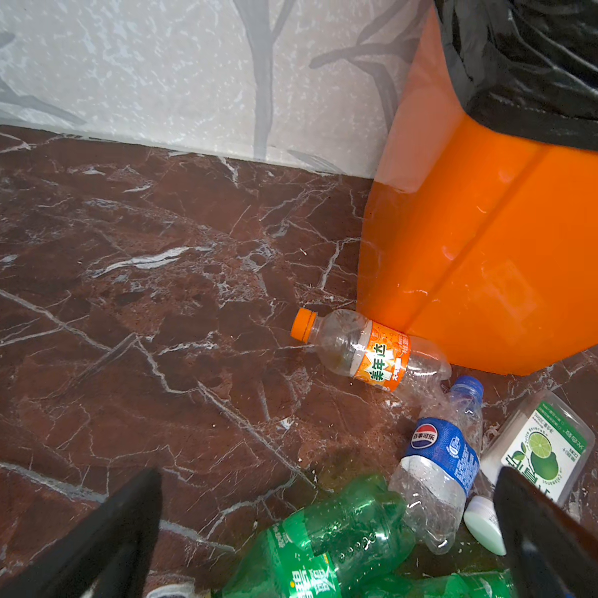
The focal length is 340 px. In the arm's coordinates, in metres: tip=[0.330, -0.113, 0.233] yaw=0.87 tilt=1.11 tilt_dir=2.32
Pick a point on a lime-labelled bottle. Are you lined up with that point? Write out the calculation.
Lime-labelled bottle: pixel (344, 540)
Going straight down, the gripper lands at: (265, 532)
Error right in the picture ≈ 0.053 m
Error up in the picture ≈ -0.005 m
Picture right, in the arm's axes = (cos(yaw), sin(yaw)) = (cos(0.87), sin(0.87)) = (0.645, 0.764)
Picture up, in the arm's axes = (-sin(yaw), cos(yaw)) = (-0.764, 0.645)
Move = error right × picture right + error up × picture up = 0.053 × (0.645, 0.764) + (-0.005) × (-0.764, 0.645) = (0.038, 0.037) m
Target = tip + move = (0.330, -0.113) + (0.038, 0.037) = (0.368, -0.076) m
Length of the move = √(0.038² + 0.037²) = 0.053 m
Lined up (within 0.02 m)? 0.053 ≥ 0.02, so no
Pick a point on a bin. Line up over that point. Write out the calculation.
Bin: pixel (529, 245)
Going straight down, the gripper lands at: (265, 532)
Error right in the picture ≈ 0.153 m
Error up in the picture ≈ 0.147 m
Picture right, in the arm's axes = (cos(yaw), sin(yaw)) = (cos(0.87), sin(0.87)) = (0.645, 0.764)
Picture up, in the arm's axes = (-sin(yaw), cos(yaw)) = (-0.764, 0.645)
Move = error right × picture right + error up × picture up = 0.153 × (0.645, 0.764) + 0.147 × (-0.764, 0.645) = (-0.014, 0.212) m
Target = tip + move = (0.330, -0.113) + (-0.014, 0.212) = (0.316, 0.099) m
Length of the move = √((-0.014)² + 0.212²) = 0.212 m
Lined up to begin with (within 0.02 m)? 0.212 ≥ 0.02, so no
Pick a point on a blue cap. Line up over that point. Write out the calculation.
Blue cap: pixel (466, 382)
Going straight down, the gripper lands at: (265, 532)
Error right in the picture ≈ 0.200 m
Error up in the picture ≈ 0.124 m
Picture right, in the arm's axes = (cos(yaw), sin(yaw)) = (cos(0.87), sin(0.87)) = (0.645, 0.764)
Picture up, in the arm's axes = (-sin(yaw), cos(yaw)) = (-0.764, 0.645)
Move = error right × picture right + error up × picture up = 0.200 × (0.645, 0.764) + 0.124 × (-0.764, 0.645) = (0.034, 0.233) m
Target = tip + move = (0.330, -0.113) + (0.034, 0.233) = (0.364, 0.120) m
Length of the move = √(0.034² + 0.233²) = 0.235 m
Lined up to begin with (within 0.02 m)? 0.235 ≥ 0.02, so no
